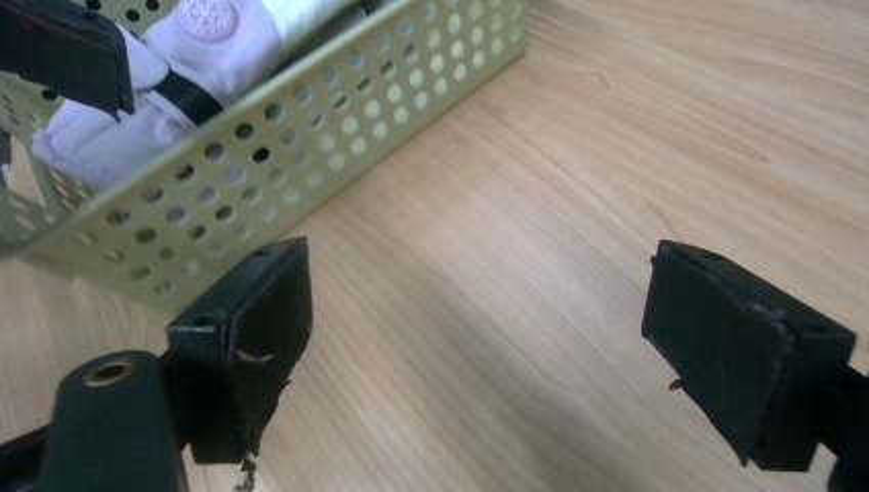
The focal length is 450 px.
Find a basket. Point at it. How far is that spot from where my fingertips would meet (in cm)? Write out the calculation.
Where the fingertips would meet: at (469, 271), depth ≈ 11.2 cm
Basket: at (148, 238), depth ≈ 19.0 cm
Ahead = object depth - fingertip depth = 19.0 - 11.2 = 7.8 cm
Right of the fingertips ≈ -13.1 cm
Down from the fingertips ≈ -0.9 cm
Total distance = √(ahead² + right² + down²) = √(7.8² + (-13.1)² + (-0.9)²) = 15.3 cm
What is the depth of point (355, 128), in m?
0.226
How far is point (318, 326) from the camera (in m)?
0.213
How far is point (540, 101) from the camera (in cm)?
26.5
